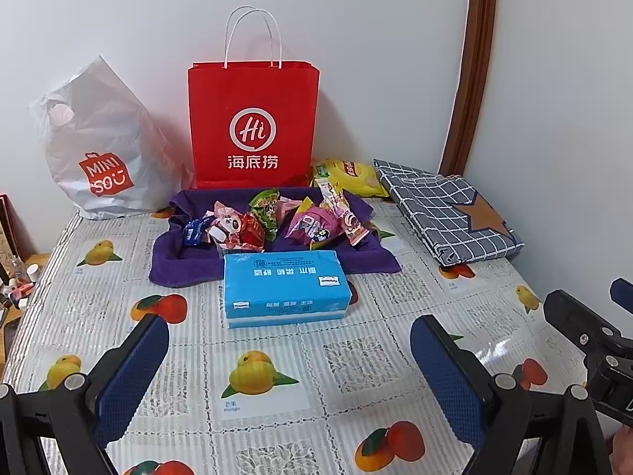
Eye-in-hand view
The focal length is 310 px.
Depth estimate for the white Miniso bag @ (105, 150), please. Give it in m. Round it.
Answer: Around 0.44m
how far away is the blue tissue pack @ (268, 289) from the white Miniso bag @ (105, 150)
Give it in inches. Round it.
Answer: Around 14in
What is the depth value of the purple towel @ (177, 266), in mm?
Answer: Around 411mm
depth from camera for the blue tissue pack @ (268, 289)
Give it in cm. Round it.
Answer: Around 36cm
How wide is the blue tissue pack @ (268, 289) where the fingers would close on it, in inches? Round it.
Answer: Around 4in
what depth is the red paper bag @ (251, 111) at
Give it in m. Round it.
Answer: Around 0.51m
